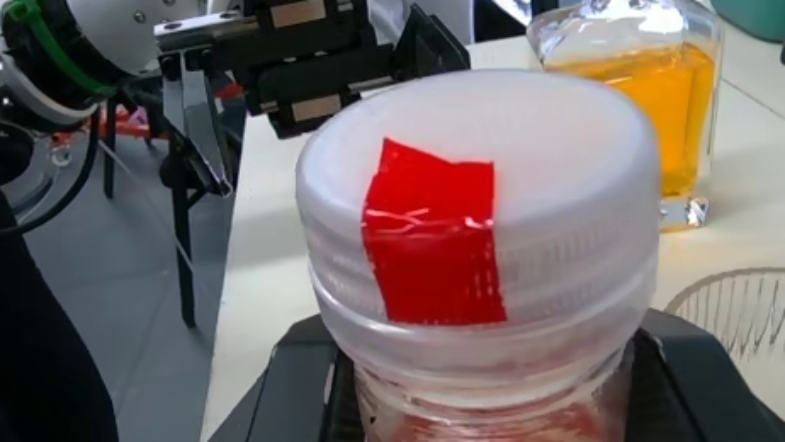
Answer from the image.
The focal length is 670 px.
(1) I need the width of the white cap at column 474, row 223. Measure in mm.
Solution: 34 mm
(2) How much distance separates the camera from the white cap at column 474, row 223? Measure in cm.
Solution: 5.6 cm
